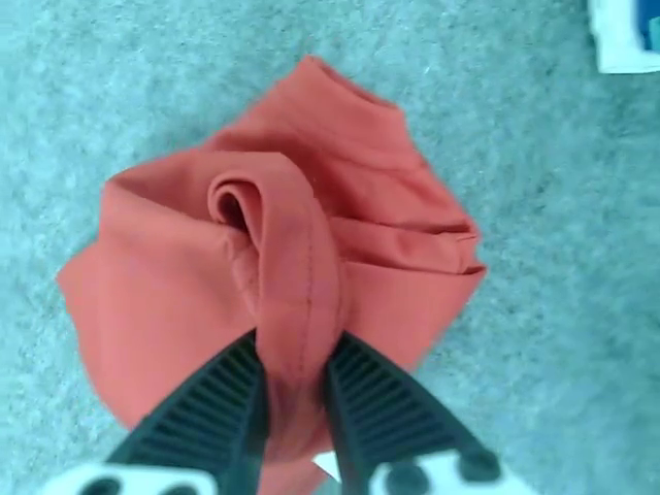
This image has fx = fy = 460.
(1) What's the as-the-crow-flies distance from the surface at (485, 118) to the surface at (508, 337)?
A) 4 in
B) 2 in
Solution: A) 4 in
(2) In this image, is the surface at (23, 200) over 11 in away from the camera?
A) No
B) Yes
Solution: A) No
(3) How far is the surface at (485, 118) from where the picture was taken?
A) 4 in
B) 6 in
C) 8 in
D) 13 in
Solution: C) 8 in
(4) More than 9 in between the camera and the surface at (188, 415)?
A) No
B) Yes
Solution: A) No
